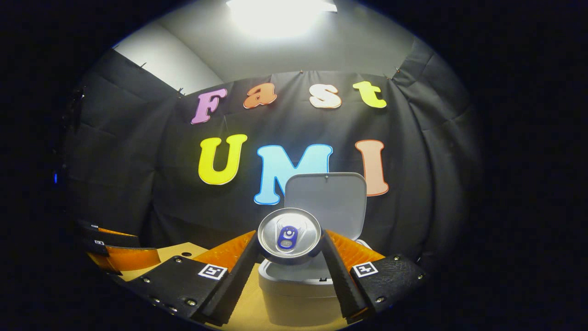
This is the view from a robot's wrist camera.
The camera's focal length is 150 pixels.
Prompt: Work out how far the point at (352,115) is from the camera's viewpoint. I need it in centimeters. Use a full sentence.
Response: The distance from the camera to the point at (352,115) is 66.3 cm.

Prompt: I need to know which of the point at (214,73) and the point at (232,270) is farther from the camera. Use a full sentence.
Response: Measured from the camera, the farther of the point at (214,73) and the point at (232,270) is the point at (214,73).

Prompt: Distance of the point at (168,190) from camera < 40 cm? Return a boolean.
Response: False

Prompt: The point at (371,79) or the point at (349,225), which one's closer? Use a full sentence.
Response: When the point at (349,225) and the point at (371,79) are compared by distance to the camera, the closer is the point at (349,225).

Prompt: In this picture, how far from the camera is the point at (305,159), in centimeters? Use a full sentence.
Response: The camera's distance to the point at (305,159) comes out to 62.7 cm.

